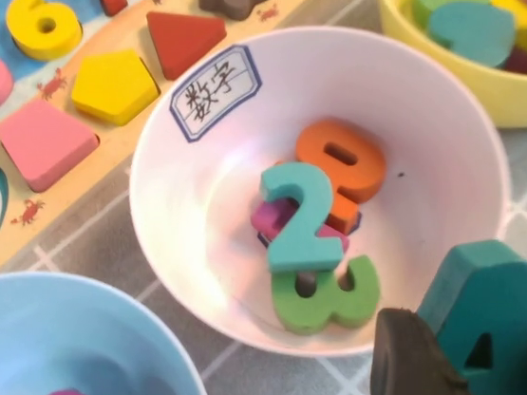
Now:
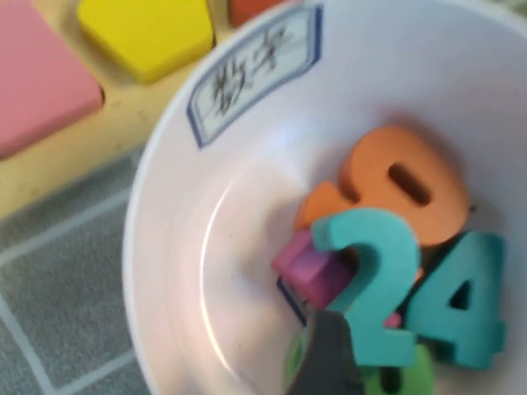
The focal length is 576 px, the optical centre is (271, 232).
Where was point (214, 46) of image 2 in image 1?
[160, 90]
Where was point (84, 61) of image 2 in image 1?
[82, 122]
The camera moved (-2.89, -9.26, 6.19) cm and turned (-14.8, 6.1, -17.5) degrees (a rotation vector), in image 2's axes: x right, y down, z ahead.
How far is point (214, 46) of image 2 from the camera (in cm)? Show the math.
In image 1: (160, 90)
Lens distortion: small
Without the rotation = (160, 90) rotated by (14.8, -6.1, 17.5) degrees = (159, -129)
Parallax in y = -129 - 46 = -175 px
Pixels from centre = -129 - 232 = -361 px
Depth = (focal length * move down - pixels from centre * move ahead) / parallax = (576 * (-9.26) - (-361) * 6.19) / (-175) = (-5333.76 - (-2234.59)) / (-175) = -3099.17 / (-175) = 17.7 cm
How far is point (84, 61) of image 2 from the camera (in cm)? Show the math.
In image 1: (82, 122)
Lens distortion: small
Without the rotation = (82, 122) rotated by (14.8, -6.1, 17.5) degrees = (61, -123)
Parallax in y = -123 - 61 = -184 px
Pixels from centre = -123 - 232 = -355 px
Depth = (focal length * move down - pixels from centre * move ahead) / parallax = (576 * (-9.26) - (-355) * 6.19) / (-184) = (-5333.76 - (-2197.45)) / (-184) = -3136.31 / (-184) = 17.0 cm
